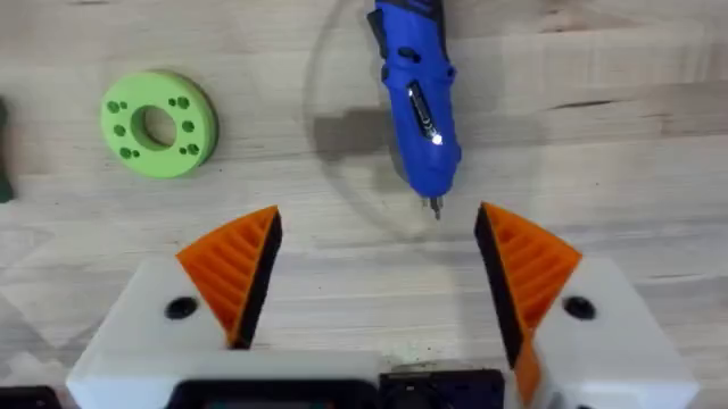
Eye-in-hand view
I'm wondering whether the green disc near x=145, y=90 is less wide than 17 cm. Yes.
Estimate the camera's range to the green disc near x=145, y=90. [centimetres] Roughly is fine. 33 cm.
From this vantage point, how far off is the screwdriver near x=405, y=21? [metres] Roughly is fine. 0.30 m.
